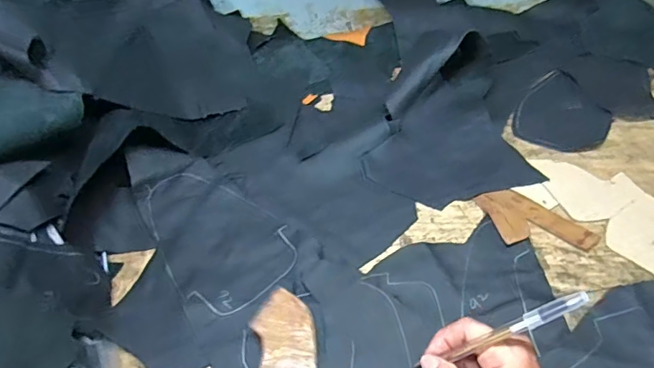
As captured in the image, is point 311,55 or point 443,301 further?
point 311,55

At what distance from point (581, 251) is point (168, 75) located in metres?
0.469

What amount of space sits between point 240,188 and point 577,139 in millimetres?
372

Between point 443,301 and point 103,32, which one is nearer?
point 443,301

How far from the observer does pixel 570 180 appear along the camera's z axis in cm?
48.5

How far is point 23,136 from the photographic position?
43.7cm

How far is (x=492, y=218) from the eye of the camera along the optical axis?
18.35 inches

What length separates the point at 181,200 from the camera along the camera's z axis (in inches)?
19.98

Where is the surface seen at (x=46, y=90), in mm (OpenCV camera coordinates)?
(-247, -81, 460)

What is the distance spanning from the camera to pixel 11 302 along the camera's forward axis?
36.5cm

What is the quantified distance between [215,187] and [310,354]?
8.30 inches

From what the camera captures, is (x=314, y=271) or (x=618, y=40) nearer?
(x=314, y=271)

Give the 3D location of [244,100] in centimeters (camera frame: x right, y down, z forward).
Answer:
(-9.5, -9.7, 58.3)

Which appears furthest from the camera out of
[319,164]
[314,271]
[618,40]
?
[618,40]

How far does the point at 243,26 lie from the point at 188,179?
0.254m

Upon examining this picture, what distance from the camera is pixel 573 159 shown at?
50.6 cm

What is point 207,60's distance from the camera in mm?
599

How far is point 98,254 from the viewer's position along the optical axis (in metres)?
0.474

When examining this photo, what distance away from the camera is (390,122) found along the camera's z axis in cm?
54.5

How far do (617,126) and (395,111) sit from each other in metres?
0.253

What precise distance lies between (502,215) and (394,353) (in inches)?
6.99

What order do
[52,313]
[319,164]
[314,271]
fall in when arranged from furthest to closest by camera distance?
[319,164] → [314,271] → [52,313]

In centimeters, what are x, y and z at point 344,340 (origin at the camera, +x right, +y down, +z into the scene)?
(1.5, 12.9, 39.8)
